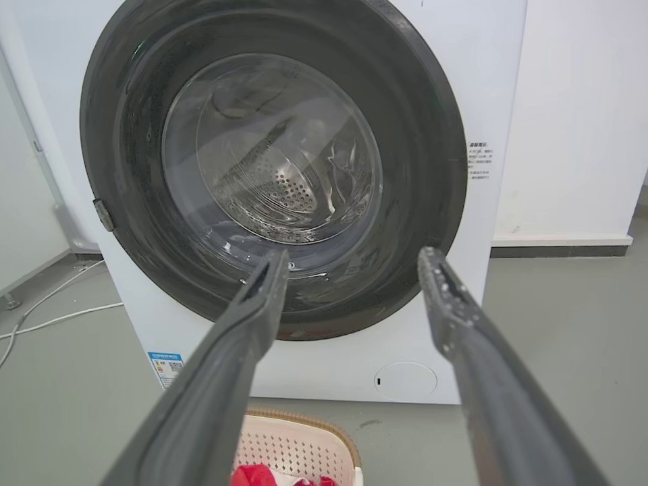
the spot at (x=570, y=88) camera distance: 82.3 centimeters.
the spot at (x=214, y=138) camera distance: 47.4 centimeters.
the spot at (x=499, y=316) camera distance: 87.0 centimeters.
the spot at (x=120, y=232) camera distance: 49.8 centimeters.
